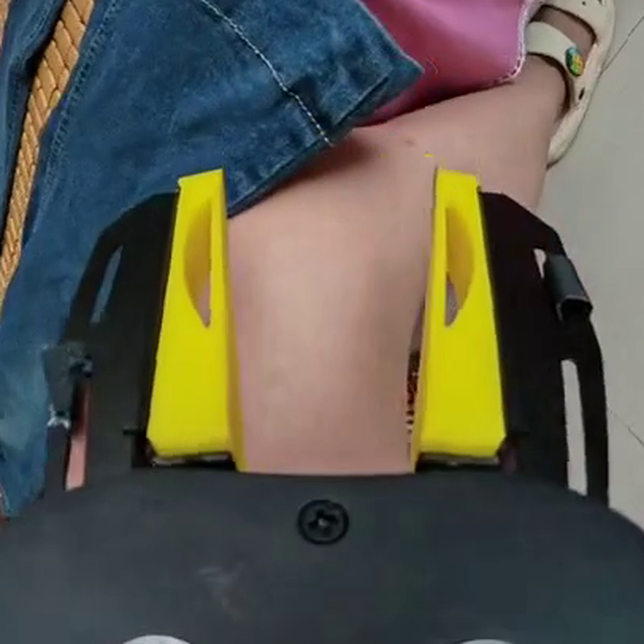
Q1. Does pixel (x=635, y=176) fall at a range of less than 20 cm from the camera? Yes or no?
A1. no

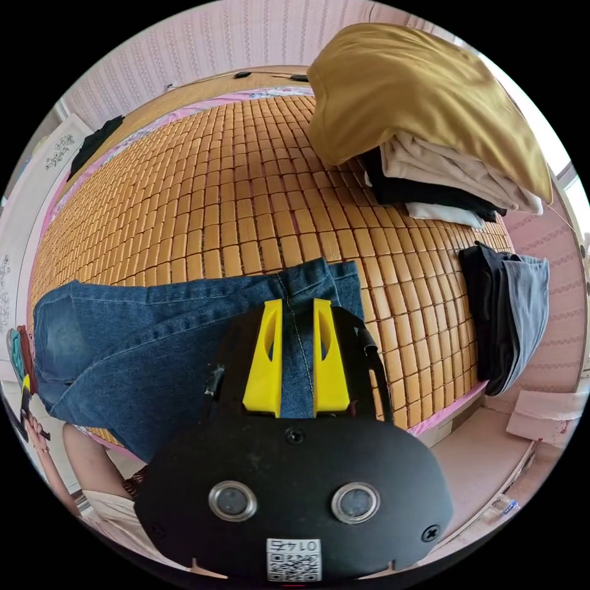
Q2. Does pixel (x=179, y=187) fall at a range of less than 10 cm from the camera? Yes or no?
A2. no

